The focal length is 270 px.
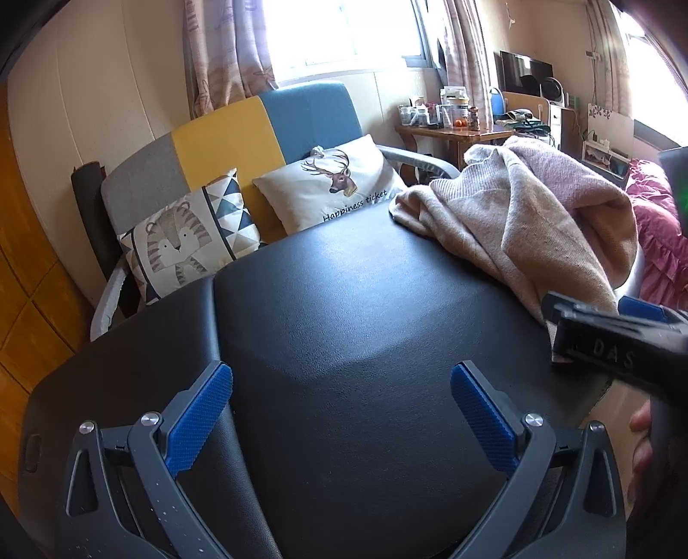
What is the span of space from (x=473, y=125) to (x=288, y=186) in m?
0.96

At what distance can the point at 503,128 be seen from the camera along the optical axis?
110.3 centimetres

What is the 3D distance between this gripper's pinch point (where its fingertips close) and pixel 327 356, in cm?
18.9

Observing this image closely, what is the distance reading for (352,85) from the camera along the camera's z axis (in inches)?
43.11

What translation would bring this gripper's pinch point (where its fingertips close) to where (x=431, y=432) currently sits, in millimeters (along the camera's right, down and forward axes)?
(92, 108, 86)

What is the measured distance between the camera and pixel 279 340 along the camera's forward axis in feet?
1.14

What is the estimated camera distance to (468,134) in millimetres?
958

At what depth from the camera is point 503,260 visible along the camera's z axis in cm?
30.8

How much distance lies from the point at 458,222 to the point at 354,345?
0.861ft

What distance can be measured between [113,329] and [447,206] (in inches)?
29.05

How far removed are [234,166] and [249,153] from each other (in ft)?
0.23

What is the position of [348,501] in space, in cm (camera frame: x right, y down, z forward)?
(1.0, 19.5, 18.0)

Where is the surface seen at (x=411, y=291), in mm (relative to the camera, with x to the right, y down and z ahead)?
(105, 8, 361)

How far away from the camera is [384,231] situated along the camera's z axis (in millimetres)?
487

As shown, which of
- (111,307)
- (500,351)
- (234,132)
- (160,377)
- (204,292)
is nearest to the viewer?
(500,351)

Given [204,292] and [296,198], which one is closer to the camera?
[204,292]

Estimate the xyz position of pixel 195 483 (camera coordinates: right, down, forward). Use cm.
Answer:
(-15.8, 22.1, 19.9)

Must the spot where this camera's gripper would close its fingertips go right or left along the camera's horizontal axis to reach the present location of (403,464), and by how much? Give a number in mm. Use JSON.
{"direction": "right", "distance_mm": 61}

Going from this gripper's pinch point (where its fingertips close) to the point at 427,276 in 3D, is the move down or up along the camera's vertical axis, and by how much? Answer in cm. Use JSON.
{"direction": "up", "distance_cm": 4.9}

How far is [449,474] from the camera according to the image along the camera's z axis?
178 mm

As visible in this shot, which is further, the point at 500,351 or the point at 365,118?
the point at 365,118

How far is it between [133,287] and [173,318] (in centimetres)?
61.9

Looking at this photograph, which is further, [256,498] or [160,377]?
[160,377]

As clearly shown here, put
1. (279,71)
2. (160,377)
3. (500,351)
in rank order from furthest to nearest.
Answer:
(279,71) → (160,377) → (500,351)

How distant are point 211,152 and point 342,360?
2.935ft

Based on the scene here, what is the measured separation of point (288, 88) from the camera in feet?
2.75

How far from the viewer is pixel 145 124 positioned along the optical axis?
0.77m
